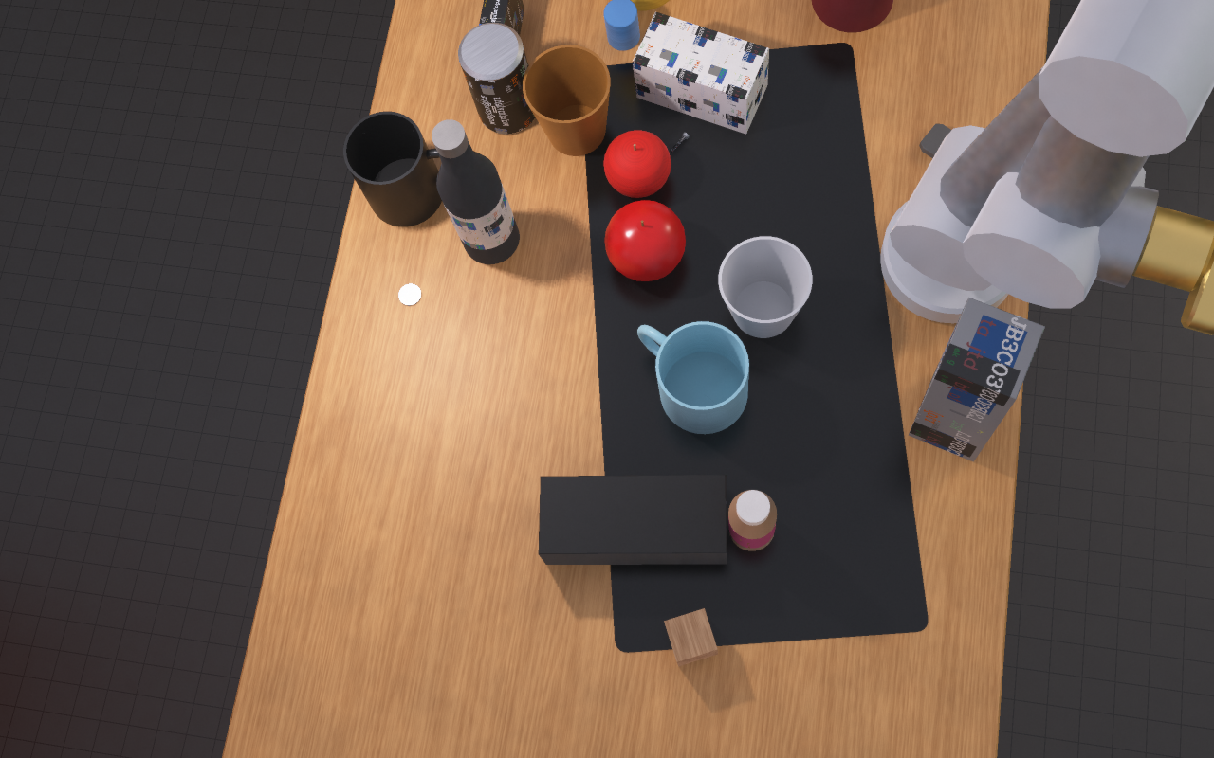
Tell me how far into the scene the surface at [158, 496] sits, measured from the camera.
1) 2.10 meters 2) 0.98 meters 3) 0.46 meters 4) 0.21 meters
1) 2.10 meters
Estimate the distance between the camera and the box near [976, 379].
1) 1.13 meters 2) 2.36 meters
1) 1.13 meters
distance from camera to the cup near [764, 284]?
1) 0.69 meters 2) 1.39 meters
2) 1.39 meters
